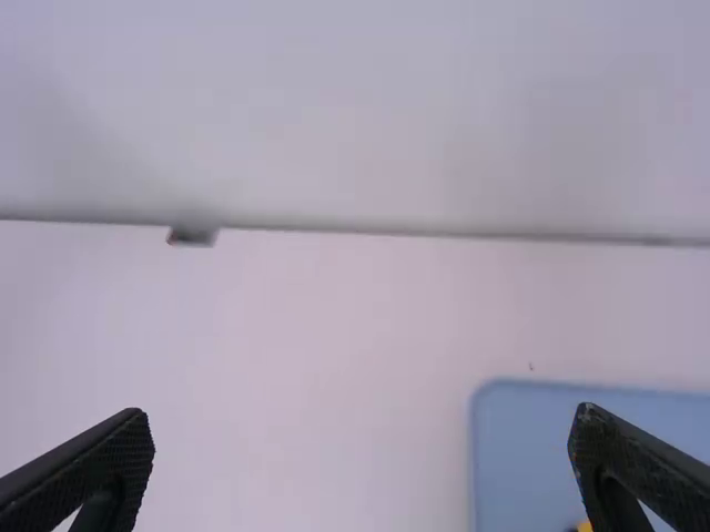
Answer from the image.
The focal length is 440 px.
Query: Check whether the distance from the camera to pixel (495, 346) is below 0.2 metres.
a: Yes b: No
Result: b
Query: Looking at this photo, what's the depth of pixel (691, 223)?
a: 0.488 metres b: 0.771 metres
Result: a
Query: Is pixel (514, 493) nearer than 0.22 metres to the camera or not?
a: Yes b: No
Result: b
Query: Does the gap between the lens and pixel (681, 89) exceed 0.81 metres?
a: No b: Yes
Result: a
